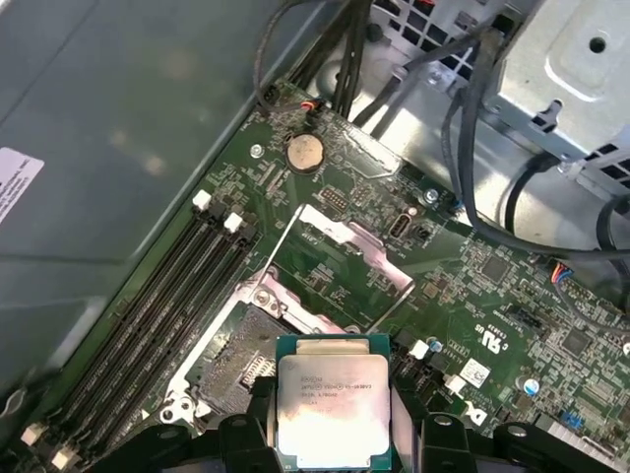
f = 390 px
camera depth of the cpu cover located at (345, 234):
216 mm.
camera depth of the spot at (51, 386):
213 mm.
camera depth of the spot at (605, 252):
198 mm.
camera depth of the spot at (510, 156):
233 mm.
